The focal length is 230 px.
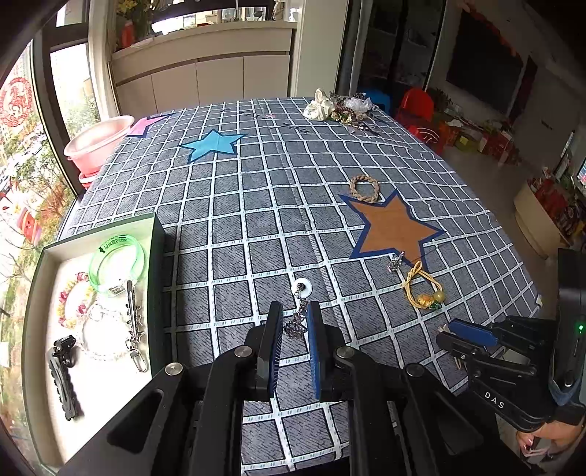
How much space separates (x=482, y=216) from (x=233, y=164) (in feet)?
1.466

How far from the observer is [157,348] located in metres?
0.141

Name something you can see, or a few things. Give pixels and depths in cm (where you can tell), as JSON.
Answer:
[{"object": "desk", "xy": [256, 204], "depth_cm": 26.7}, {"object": "metal keychain clip", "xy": [132, 325], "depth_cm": 15.5}, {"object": "bead bracelet", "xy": [71, 298]}, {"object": "open tray", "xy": [37, 278]}, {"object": "black hair clip", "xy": [62, 377]}, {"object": "green bangle", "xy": [116, 264]}]

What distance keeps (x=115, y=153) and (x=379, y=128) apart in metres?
0.626

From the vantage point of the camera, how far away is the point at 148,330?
13.5 centimetres

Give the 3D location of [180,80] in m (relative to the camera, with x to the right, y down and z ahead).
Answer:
(-0.686, -1.009, 0.929)

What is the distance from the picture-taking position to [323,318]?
191 millimetres

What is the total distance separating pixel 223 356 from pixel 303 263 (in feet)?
0.513

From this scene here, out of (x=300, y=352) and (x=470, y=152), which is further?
(x=470, y=152)

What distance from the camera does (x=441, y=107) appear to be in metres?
1.796

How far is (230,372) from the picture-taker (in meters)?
0.066

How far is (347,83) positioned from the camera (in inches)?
44.87

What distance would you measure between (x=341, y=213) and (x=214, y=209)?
15.6cm

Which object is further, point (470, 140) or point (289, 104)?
point (470, 140)

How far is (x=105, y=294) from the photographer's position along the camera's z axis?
16.8 cm

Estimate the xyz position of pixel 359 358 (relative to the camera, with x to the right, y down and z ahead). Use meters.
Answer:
(0.023, 0.039, 0.073)

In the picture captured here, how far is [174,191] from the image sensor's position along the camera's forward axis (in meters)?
0.277

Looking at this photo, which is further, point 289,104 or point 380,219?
point 289,104
